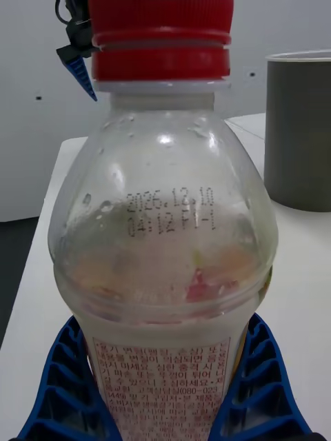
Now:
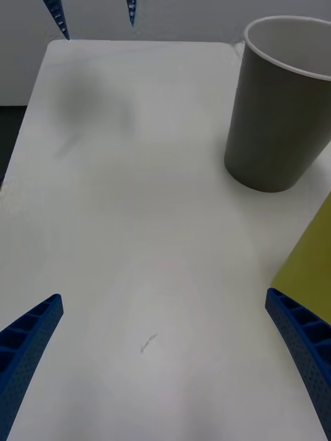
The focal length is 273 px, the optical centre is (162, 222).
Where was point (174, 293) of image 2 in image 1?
[280, 336]
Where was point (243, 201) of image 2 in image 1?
[306, 224]
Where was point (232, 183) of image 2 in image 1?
[284, 211]
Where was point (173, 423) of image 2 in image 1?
out of view
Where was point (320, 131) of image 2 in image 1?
out of view
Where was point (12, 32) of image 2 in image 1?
[23, 156]
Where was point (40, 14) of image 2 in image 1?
[48, 138]
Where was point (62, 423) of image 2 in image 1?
out of view
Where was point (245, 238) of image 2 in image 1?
out of view
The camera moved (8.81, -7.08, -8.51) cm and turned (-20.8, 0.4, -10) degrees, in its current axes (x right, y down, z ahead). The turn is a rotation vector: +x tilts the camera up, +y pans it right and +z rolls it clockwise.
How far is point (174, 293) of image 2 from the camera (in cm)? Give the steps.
Same point in image 1: (280, 336)
Lens distortion: small
Corrected for the turn = (280, 336) rotated by (20.8, -0.4, 10) degrees = (256, 248)
Parallax in x = 256 - 174 = 82 px
Pixels from centre = 256 - 162 = 94 px
Depth = (focal length * move right - pixels from centre * move ahead) / parallax = (273 * 8.81 - 94 * (-8.51)) / 82 = (2405.13 - (-799.94)) / 82 = 3205.07 / 82 = 39.1 cm
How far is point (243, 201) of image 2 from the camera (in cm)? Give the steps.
Same point in image 1: (306, 224)
Lens distortion: small
Corrected for the turn = (306, 224) rotated by (20.8, -0.4, 10) degrees = (317, 148)
Parallax in x = 317 - 243 = 74 px
Pixels from centre = 317 - 162 = 155 px
Depth = (focal length * move right - pixels from centre * move ahead) / parallax = (273 * 8.81 - 155 * (-8.51)) / 74 = (2405.13 - (-1319.05)) / 74 = 3724.18 / 74 = 50.3 cm
